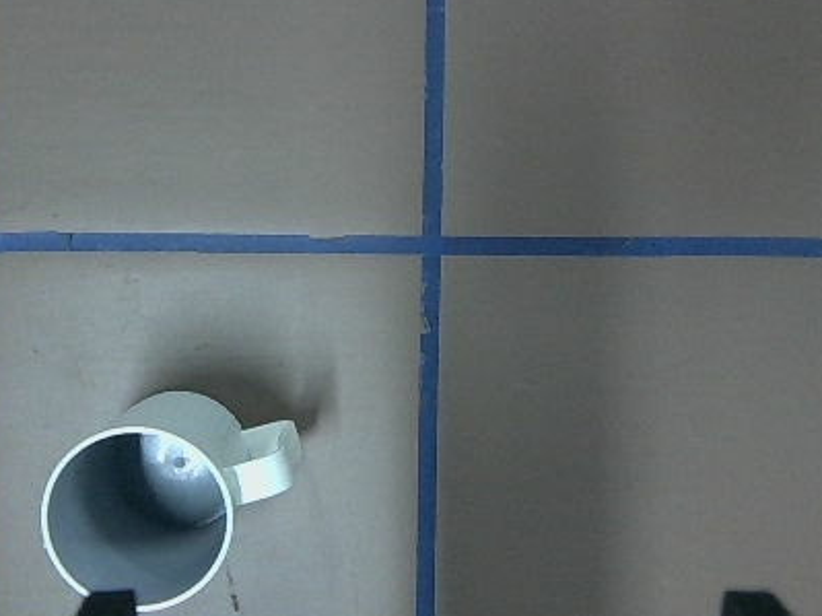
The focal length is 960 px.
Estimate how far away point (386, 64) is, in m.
0.49
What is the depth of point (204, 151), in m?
0.50
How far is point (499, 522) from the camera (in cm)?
51.1
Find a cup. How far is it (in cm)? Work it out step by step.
Position in the image: (139, 503)
Edges: (75, 590), (228, 411)
Apparent span = √((228 − 75)² + (590 − 411)²) = 235 px
True span ≈ 11.3 cm
Depth = focal length × true span / apparent span = 960 × 11.3 / 235 = 46.2 cm
